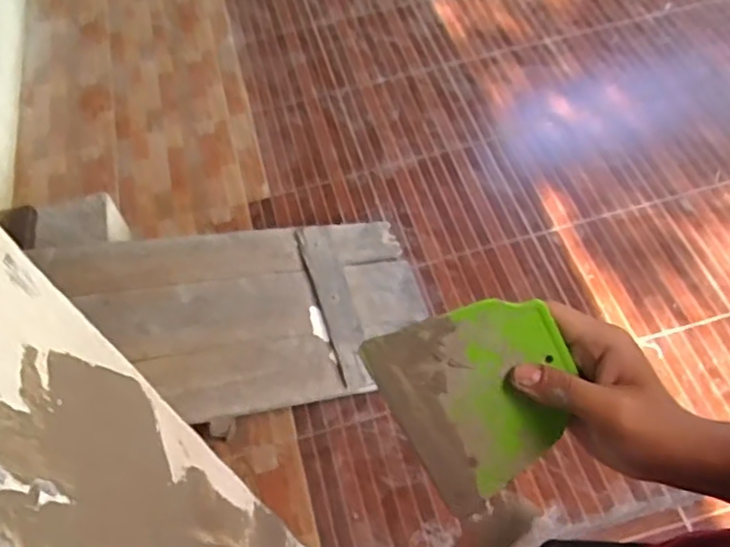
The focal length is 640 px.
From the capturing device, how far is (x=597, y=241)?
6.074ft

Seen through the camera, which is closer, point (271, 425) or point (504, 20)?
point (271, 425)

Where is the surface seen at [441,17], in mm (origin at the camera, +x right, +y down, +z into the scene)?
(294, -981, 2441)

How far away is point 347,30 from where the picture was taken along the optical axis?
93.67 inches

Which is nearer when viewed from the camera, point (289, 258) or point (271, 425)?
point (271, 425)

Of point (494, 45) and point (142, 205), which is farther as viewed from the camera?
point (494, 45)

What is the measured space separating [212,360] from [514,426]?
1.208 m

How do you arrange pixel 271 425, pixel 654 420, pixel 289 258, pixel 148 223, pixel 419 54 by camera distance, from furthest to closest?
pixel 419 54 > pixel 148 223 > pixel 289 258 > pixel 271 425 > pixel 654 420

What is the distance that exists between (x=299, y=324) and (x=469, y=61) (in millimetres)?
1270

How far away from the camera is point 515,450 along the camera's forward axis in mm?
384

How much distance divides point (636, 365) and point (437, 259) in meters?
1.498

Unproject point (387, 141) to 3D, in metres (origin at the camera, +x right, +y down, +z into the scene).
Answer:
(0.076, -0.435, 2.108)

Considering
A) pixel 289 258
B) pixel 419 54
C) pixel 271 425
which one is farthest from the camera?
pixel 419 54

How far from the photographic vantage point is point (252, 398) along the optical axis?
4.807ft

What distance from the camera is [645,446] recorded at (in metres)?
0.346

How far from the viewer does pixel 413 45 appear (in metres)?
2.344

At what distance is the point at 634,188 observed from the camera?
77.04 inches

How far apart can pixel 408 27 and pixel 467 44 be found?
0.818ft

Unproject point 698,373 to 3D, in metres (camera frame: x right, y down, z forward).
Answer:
(0.854, 0.257, 1.633)

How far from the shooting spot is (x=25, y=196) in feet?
6.767

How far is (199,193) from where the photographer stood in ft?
6.782

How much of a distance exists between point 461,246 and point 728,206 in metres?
0.828

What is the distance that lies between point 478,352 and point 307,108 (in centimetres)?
194.3
